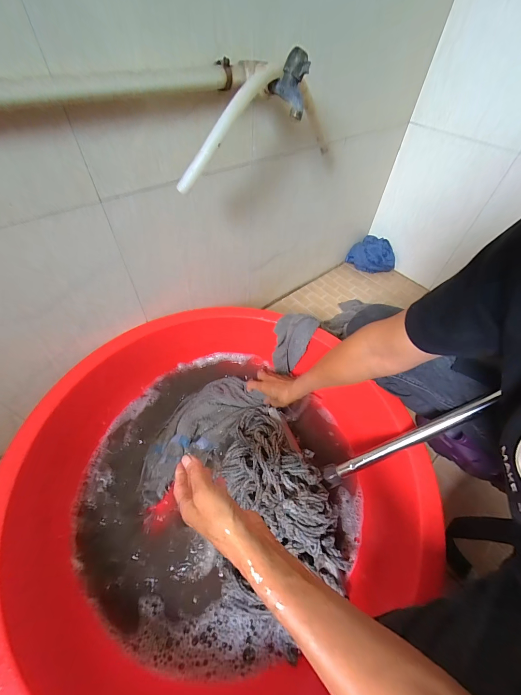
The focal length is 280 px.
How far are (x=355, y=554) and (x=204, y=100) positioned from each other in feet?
2.51

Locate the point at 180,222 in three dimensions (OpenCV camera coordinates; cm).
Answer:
(-15.4, -24.3, 54.0)

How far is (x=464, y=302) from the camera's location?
0.26 m

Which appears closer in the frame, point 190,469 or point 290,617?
point 290,617

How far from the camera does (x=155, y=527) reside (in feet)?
1.70

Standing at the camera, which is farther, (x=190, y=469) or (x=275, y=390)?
(x=275, y=390)

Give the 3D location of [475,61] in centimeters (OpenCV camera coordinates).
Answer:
(53.2, -70.9, 68.9)

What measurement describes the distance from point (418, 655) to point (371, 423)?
38.6 cm

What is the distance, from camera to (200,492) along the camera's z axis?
284mm

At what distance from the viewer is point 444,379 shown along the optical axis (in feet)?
1.49

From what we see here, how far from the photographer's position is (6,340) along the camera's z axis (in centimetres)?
45.5

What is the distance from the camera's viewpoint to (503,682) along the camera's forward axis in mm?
231

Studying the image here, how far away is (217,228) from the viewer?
0.62 metres

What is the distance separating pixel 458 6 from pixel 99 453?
51.62 inches

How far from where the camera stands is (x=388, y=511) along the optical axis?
1.529 feet

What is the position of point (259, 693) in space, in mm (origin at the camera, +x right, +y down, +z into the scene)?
(-1, 457, 367)

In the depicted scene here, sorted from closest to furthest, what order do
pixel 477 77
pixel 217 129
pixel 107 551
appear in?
pixel 217 129 → pixel 107 551 → pixel 477 77

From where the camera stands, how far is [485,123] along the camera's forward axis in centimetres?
72.6

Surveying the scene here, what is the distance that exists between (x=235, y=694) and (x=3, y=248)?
678 millimetres

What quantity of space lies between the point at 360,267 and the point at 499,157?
1.573 ft

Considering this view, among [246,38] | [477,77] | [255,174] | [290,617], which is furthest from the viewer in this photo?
[477,77]

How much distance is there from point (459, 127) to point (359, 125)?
11.73 inches

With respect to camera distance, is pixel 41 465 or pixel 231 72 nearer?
pixel 231 72
